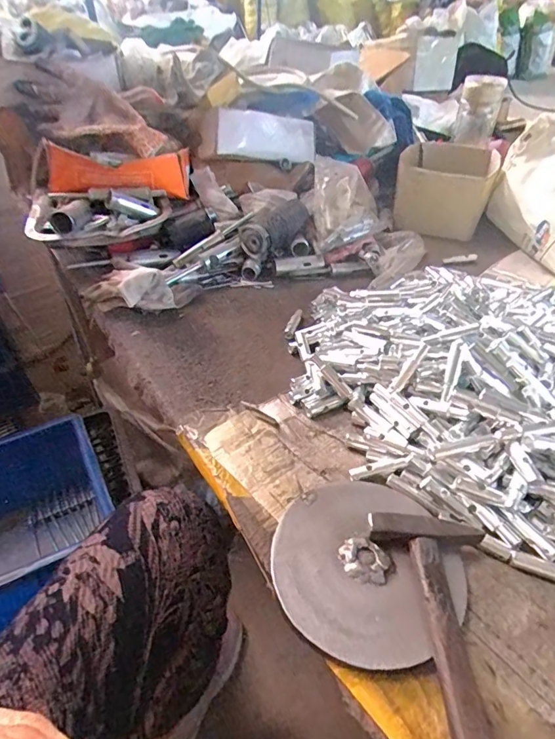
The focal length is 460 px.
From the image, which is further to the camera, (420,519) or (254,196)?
(254,196)

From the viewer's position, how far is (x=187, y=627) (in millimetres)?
436

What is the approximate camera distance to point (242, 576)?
902 mm

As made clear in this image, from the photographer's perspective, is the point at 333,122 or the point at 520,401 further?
the point at 333,122

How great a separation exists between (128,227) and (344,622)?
540 mm

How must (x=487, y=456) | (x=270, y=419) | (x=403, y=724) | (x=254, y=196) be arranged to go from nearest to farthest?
(x=403, y=724), (x=487, y=456), (x=270, y=419), (x=254, y=196)

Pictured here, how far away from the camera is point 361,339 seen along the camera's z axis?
475 millimetres

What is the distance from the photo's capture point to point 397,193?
2.464ft

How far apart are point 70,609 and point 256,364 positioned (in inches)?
11.01

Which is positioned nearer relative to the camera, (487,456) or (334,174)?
(487,456)

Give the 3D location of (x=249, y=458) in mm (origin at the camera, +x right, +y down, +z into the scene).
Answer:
(-23, 74, 386)

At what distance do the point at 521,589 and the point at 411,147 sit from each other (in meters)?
0.736

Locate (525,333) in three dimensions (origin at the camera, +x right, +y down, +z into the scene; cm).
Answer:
(23.6, -3.5, 44.2)

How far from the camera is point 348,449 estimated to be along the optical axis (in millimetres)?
404

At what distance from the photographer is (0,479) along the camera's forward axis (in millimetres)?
675

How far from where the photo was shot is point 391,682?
0.267m

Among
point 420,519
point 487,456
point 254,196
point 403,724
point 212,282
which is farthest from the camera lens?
point 254,196

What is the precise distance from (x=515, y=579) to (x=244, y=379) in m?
0.283

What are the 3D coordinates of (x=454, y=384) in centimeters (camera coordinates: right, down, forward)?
(14.7, 1.2, 38.6)

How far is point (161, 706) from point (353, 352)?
14.56 inches

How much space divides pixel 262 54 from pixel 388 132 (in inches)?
13.55

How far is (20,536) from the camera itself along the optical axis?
2.280ft

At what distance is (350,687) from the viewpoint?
10.48 inches
